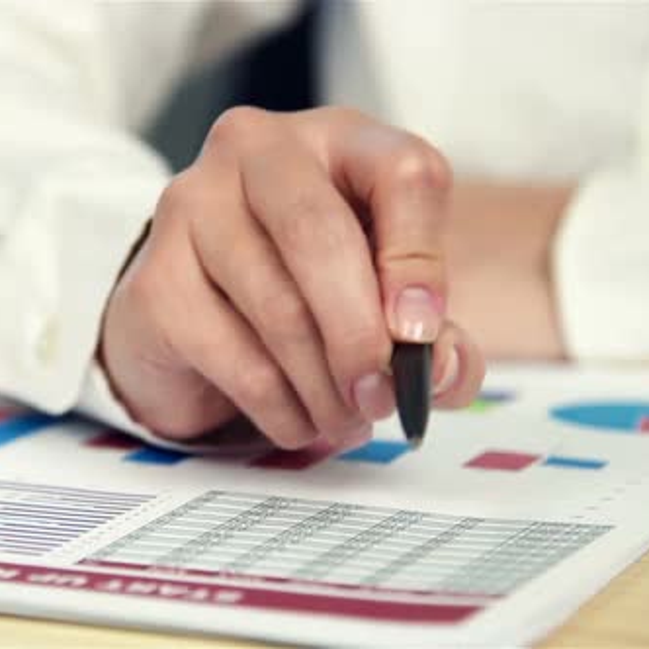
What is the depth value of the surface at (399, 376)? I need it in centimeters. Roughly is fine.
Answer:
52
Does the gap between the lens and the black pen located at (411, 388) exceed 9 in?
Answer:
Yes.
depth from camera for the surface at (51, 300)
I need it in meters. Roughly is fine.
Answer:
0.67
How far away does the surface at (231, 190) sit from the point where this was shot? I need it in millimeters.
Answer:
572
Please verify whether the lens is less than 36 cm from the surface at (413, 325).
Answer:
No.
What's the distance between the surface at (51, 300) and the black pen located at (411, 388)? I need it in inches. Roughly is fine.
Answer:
7
